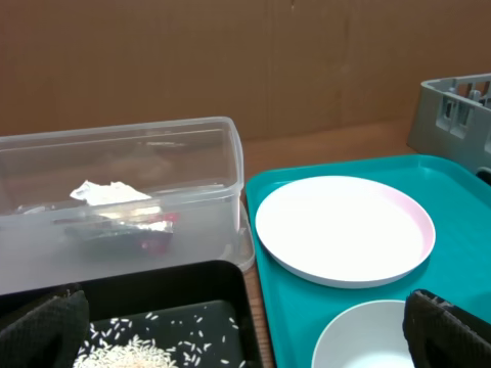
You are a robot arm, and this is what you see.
Query: Relative to the gripper, how far over to the left or right is the plate @ (345, 230)?
Options: left by 0.109 metres | right by 0.109 metres
Result: right by 0.109 metres
Query: If I'm looking through this camera, how far away is the plate @ (345, 230)?
Options: 0.145 metres | 0.232 metres | 0.371 metres
Result: 0.371 metres
